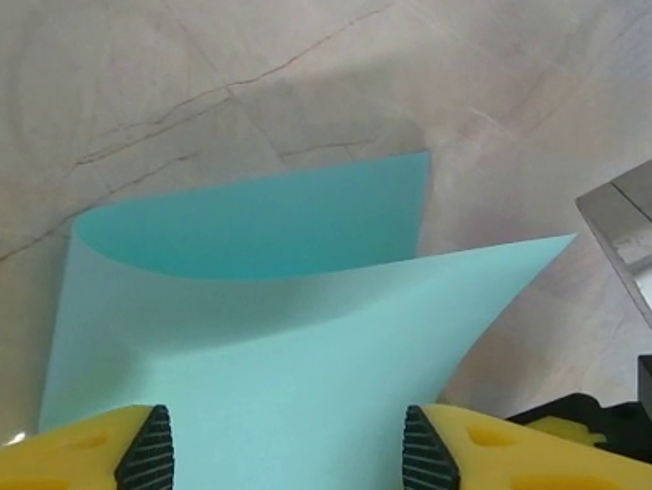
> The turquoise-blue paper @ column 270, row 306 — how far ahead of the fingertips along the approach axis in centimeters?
3.2 cm.
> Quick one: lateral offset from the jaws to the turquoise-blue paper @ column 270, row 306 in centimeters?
Left 0.3 cm.
